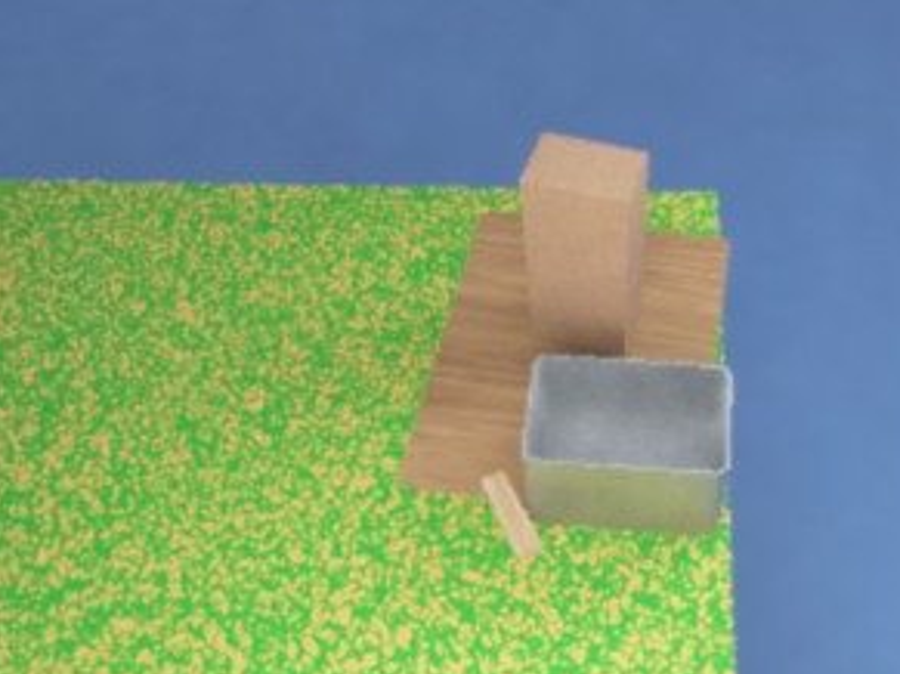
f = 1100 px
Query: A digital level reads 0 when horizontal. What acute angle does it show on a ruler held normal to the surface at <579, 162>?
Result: 90°
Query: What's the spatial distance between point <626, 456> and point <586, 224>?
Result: 247mm
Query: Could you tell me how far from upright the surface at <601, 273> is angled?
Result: 0°
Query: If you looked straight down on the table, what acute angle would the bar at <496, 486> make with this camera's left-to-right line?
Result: 68°
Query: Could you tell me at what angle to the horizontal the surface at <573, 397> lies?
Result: 90°
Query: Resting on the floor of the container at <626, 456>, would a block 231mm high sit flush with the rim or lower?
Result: no
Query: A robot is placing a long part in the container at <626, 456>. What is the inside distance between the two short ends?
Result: 186mm
